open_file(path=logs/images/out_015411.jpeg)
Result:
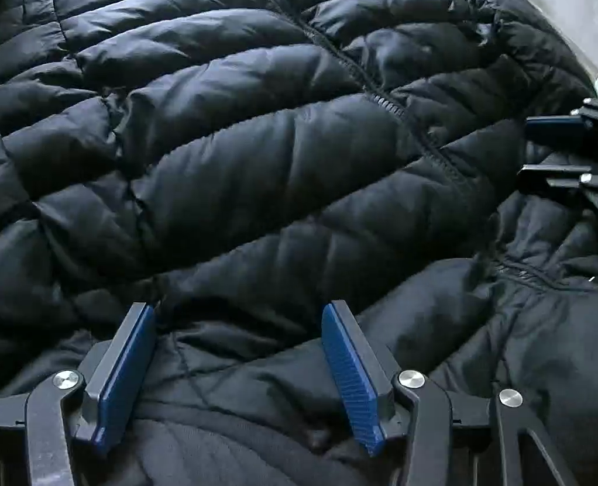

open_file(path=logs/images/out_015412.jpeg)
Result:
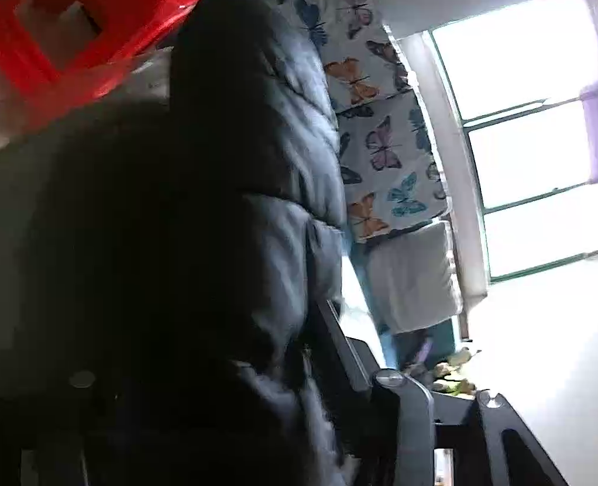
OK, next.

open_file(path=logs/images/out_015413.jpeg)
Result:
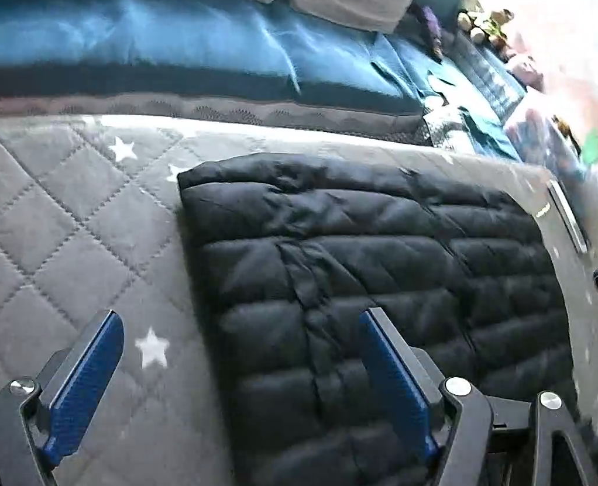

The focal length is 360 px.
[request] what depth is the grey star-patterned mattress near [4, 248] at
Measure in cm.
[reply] Maybe 20.4 centimeters.
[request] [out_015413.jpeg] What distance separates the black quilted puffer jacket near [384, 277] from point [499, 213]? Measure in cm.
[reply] About 23.9 centimeters.
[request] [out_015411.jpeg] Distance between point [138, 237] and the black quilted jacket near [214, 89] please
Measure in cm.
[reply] It comes to 8.0 centimeters.
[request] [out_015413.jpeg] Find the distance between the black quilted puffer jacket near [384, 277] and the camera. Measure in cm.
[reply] Approximately 28.6 centimeters.
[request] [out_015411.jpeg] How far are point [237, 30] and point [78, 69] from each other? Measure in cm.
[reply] Approximately 9.8 centimeters.
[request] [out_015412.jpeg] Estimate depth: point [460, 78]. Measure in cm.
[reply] It's roughly 216.7 centimeters from the lens.
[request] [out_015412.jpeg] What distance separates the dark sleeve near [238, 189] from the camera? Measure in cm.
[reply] Estimated at 9.2 centimeters.
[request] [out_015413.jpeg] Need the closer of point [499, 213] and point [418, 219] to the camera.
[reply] Should be point [418, 219].
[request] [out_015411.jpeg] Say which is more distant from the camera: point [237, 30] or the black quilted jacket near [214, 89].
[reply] Point [237, 30] sits farther back.
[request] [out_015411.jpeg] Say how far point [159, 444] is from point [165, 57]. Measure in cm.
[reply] It comes to 17.8 centimeters.
